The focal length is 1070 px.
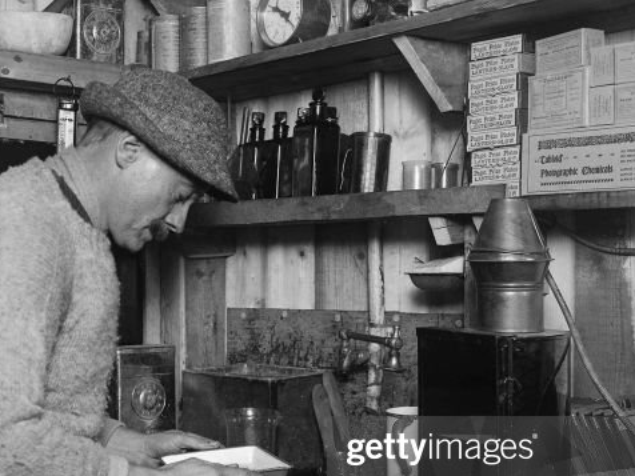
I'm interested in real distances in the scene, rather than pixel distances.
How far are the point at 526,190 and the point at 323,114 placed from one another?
74 centimetres

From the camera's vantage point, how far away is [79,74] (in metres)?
2.98

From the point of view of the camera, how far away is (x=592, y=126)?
2.14 metres

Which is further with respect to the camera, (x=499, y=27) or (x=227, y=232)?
(x=227, y=232)

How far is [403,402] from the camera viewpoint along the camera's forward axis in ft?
8.85

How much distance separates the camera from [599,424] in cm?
206

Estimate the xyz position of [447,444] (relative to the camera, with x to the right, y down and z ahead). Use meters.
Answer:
(0.25, 0.39, 2.05)

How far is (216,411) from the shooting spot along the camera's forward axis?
2.76 meters

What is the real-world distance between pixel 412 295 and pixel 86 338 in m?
1.19

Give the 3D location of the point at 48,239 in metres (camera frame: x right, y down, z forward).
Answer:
(-0.41, 0.00, 1.62)

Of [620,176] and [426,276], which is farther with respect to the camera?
[426,276]

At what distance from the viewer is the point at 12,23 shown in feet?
9.42

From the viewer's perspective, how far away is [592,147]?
6.97 feet

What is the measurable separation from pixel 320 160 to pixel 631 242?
0.81m

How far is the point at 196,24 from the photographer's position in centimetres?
306

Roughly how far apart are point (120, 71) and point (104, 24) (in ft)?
0.53

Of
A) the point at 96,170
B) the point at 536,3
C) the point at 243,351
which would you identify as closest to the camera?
the point at 96,170

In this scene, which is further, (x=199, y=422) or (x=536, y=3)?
(x=199, y=422)

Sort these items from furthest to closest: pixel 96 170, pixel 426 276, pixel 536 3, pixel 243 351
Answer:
pixel 243 351, pixel 426 276, pixel 536 3, pixel 96 170

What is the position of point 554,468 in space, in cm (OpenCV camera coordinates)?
(43, 42, 197)

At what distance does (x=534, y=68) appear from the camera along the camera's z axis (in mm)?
2345

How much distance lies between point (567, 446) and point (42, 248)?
1.05 meters

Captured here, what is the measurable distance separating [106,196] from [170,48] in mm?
1388
